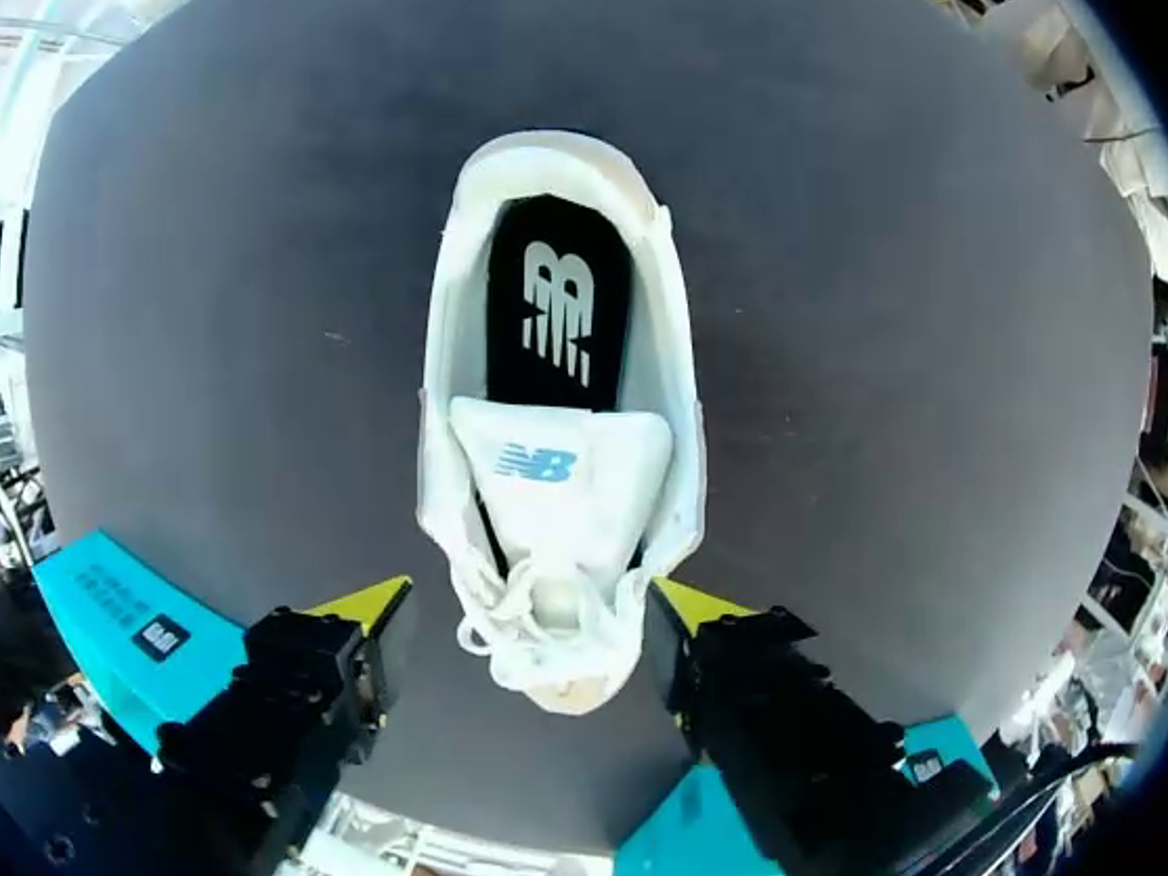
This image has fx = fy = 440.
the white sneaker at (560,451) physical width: 9.2 centimeters
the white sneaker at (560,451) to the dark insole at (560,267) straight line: 8.1 centimeters
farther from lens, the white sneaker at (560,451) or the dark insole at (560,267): The dark insole
